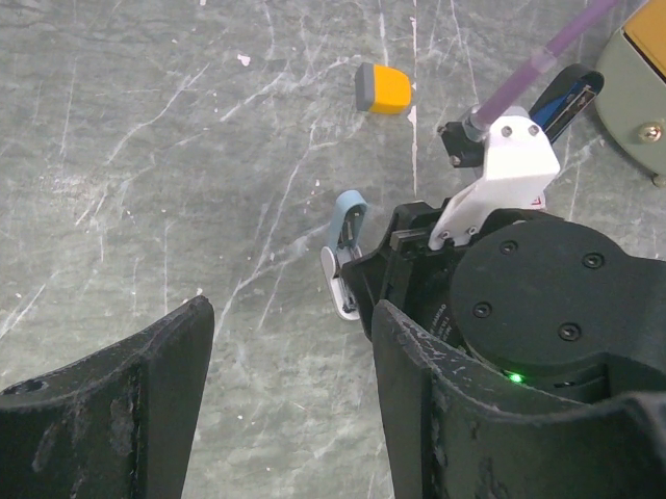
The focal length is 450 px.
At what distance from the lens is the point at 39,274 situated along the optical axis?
0.314 meters

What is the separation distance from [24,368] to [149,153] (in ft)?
0.611

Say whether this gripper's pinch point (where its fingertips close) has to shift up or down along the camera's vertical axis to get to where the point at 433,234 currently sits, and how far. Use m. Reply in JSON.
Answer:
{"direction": "up", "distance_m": 0.026}

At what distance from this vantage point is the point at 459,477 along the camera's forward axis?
0.067 metres

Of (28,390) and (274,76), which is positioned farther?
(274,76)

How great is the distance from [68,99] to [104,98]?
0.027m

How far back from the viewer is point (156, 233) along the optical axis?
351mm

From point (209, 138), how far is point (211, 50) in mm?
90

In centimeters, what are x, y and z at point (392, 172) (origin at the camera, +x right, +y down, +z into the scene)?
(5.8, -7.6, 44.4)

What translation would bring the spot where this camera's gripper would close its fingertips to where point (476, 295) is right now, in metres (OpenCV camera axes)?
(0.063, -0.002, 0.010)

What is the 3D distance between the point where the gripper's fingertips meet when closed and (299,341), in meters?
0.230

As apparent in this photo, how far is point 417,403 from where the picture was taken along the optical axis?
0.294 feet

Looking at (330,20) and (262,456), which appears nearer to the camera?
(262,456)

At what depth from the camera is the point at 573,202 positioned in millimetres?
521

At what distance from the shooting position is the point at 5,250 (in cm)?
31.0

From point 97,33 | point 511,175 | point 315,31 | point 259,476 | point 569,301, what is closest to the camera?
point 569,301

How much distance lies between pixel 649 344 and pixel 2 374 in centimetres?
35.9

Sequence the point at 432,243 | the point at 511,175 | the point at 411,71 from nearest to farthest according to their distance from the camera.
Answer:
the point at 511,175, the point at 432,243, the point at 411,71

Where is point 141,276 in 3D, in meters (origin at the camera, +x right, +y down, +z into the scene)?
(-0.148, 0.020, 0.339)

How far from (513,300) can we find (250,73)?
0.348 metres

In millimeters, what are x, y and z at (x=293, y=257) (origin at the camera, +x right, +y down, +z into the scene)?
(-34, 7, 387)

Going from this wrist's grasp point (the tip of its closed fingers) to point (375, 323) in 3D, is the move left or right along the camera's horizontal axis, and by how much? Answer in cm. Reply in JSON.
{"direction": "right", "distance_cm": 2.7}

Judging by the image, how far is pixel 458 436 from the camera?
66mm

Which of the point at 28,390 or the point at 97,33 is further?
the point at 97,33

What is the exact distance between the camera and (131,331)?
32.7cm

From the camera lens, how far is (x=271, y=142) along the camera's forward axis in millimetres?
405

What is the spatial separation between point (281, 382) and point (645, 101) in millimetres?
478
